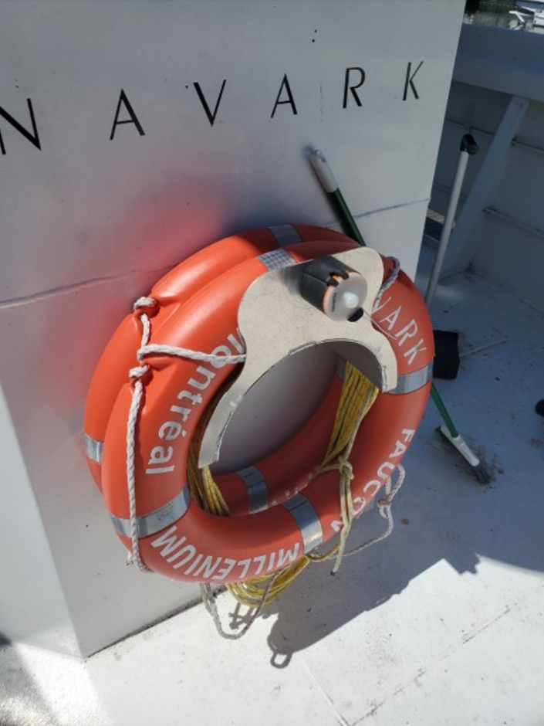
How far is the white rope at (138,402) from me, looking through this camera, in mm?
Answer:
I'd say 1717 mm.
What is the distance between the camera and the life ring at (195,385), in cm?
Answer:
Estimated at 173.7 cm.
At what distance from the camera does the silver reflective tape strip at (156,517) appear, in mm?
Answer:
The depth is 1842 mm.
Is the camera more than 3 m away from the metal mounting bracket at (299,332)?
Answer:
No.
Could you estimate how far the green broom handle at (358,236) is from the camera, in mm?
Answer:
Around 2042 mm.
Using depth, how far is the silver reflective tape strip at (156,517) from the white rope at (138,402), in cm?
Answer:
Just about 25.8 cm.
